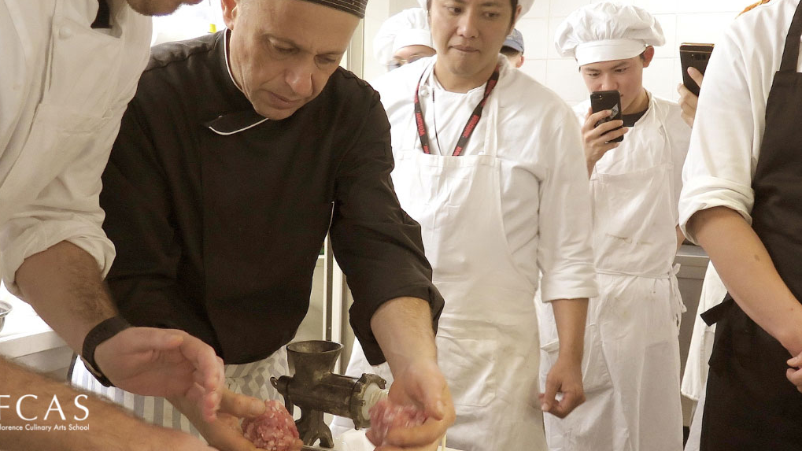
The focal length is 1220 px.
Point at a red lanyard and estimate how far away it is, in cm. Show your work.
Pixel: (469, 120)
Edges: (418, 138), (498, 78)
Apparent size = sqrt((498 - 418)^2 + (138 - 78)^2) = 100 px
Physical size ≈ 19.2 cm
Depth = focal length * physical size / apparent size = 1220 * 19.2 / 100 = 234.2 cm
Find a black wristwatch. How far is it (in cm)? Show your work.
Pixel: (96, 341)
Edges: (90, 374), (113, 316)
Apparent size = sqrt((113 - 90)^2 + (374 - 316)^2) = 62 px
Physical size ≈ 7.8 cm
Depth = focal length * physical size / apparent size = 1220 * 7.8 / 62 = 153.5 cm
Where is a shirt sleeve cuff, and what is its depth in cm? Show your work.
Pixel: (51, 238)
Edges: (2, 253), (110, 241)
Apparent size = sqrt((110 - 2)^2 + (253 - 241)^2) = 109 px
Physical size ≈ 14.5 cm
Depth = focal length * physical size / apparent size = 1220 * 14.5 / 109 = 162.3 cm
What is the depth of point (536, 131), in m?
2.266
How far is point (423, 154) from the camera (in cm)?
234.6
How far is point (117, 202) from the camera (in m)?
1.742
